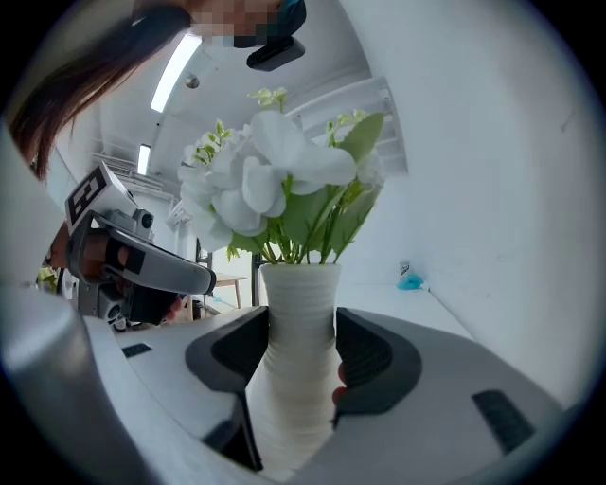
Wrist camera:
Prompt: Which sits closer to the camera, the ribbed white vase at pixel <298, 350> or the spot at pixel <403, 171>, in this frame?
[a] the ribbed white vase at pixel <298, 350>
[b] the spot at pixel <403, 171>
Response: a

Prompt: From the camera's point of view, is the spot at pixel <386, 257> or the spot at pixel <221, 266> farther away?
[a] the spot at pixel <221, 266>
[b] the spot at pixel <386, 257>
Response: a

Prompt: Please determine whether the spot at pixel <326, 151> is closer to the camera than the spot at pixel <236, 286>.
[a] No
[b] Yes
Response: b

